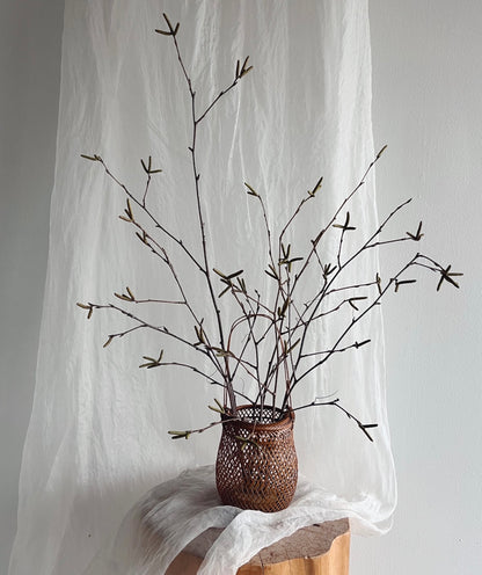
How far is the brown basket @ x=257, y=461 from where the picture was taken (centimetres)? About 210.9 cm
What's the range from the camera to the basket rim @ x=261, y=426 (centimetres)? About 210.7 cm
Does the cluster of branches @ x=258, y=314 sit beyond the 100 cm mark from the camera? Yes
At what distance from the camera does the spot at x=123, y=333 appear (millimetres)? About 2297 mm
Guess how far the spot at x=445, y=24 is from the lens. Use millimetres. About 2375 mm
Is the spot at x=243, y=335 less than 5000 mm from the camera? Yes
